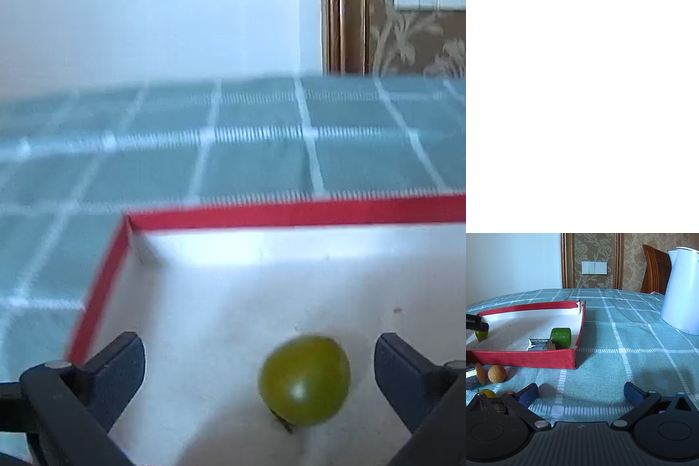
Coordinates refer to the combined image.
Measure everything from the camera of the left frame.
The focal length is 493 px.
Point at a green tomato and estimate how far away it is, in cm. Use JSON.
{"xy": [305, 389], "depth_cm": 17.0}
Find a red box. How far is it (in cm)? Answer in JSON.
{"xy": [407, 208], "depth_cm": 26.3}
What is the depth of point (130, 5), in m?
0.72
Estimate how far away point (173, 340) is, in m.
0.23
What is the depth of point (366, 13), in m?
0.74
